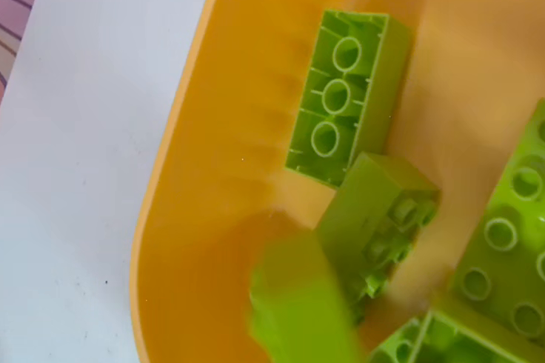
1. Would pushing the lime green studded plastic brick at column 363, row 42 away from the lime green lego at column 462, row 344 send it rightward in this image?
A. no B. yes
A. no
2. If this photo were flipped left-to-right, would the lime green lego at column 462, row 344 be to the right or left of the lime green studded plastic brick at column 363, row 42?
A. left B. right
A. left
3. If the image were displayed upside down on a monitor, which of the lime green lego at column 462, row 344 or the lime green studded plastic brick at column 363, row 42 would a viewer see further up the screen?
A. the lime green studded plastic brick B. the lime green lego
B. the lime green lego
